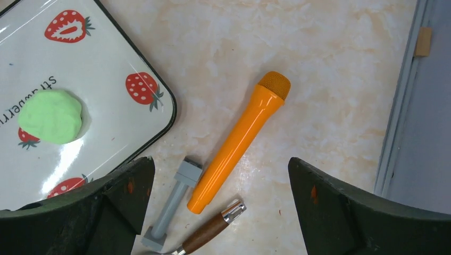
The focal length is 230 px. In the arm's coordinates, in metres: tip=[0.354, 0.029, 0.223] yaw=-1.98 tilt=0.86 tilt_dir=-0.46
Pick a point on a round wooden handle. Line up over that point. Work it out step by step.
Round wooden handle: pixel (210, 229)
Going straight down, the gripper lands at: (213, 141)
Gap right in the picture ~ -0.003 m
Gap up in the picture ~ -0.132 m
Picture right, in the arm's axes = (cos(yaw), sin(yaw)) = (cos(-1.98), sin(-1.98)) = (-0.398, -0.917)
Picture up, in the arm's axes = (-sin(yaw), cos(yaw)) = (0.917, -0.398)
Move = gap right * picture right + gap up * picture up = -0.003 * (-0.398, -0.917) + (-0.132) * (0.917, -0.398) = (-0.120, 0.055) m
Goal = tip + move = (0.354, 0.029) + (-0.120, 0.055) = (0.234, 0.084) m
Distance to move = sqrt((-0.120)**2 + 0.055**2) = 0.132 m
Lined up before moving (within 0.02 m)? 0.132 >= 0.02, so no
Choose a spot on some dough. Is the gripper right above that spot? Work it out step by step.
Dough: pixel (49, 119)
Going straight down, the gripper lands at: (213, 141)
Gap right in the picture ~ -0.232 m
Gap up in the picture ~ 0.030 m
Picture right, in the arm's axes = (cos(yaw), sin(yaw)) = (cos(-1.98), sin(-1.98)) = (-0.398, -0.917)
Picture up, in the arm's axes = (-sin(yaw), cos(yaw)) = (0.917, -0.398)
Move = gap right * picture right + gap up * picture up = -0.232 * (-0.398, -0.917) + 0.030 * (0.917, -0.398) = (0.120, 0.201) m
Goal = tip + move = (0.354, 0.029) + (0.120, 0.201) = (0.474, 0.230) m
Distance to move = sqrt(0.120**2 + 0.201**2) = 0.234 m
Lined up (within 0.02 m)? 0.234 >= 0.02, so no
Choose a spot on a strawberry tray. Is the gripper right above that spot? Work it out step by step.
Strawberry tray: pixel (69, 51)
Going straight down, the gripper lands at: (213, 141)
Gap right in the picture ~ -0.211 m
Gap up in the picture ~ 0.131 m
Picture right, in the arm's axes = (cos(yaw), sin(yaw)) = (cos(-1.98), sin(-1.98)) = (-0.398, -0.917)
Picture up, in the arm's axes = (-sin(yaw), cos(yaw)) = (0.917, -0.398)
Move = gap right * picture right + gap up * picture up = -0.211 * (-0.398, -0.917) + 0.131 * (0.917, -0.398) = (0.204, 0.141) m
Goal = tip + move = (0.354, 0.029) + (0.204, 0.141) = (0.558, 0.170) m
Distance to move = sqrt(0.204**2 + 0.141**2) = 0.248 m
Lined up (within 0.02 m)? 0.248 >= 0.02, so no
